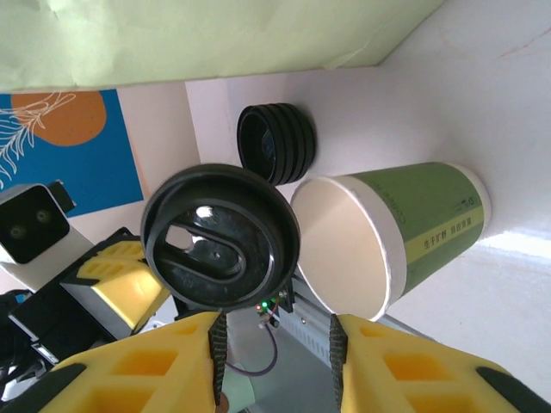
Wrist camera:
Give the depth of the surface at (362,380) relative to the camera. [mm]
64

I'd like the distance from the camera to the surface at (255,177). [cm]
16

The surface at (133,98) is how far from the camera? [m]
0.73

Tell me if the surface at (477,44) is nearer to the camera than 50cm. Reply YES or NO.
YES.

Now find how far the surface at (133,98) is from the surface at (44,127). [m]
0.18

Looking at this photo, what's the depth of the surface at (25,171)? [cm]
65

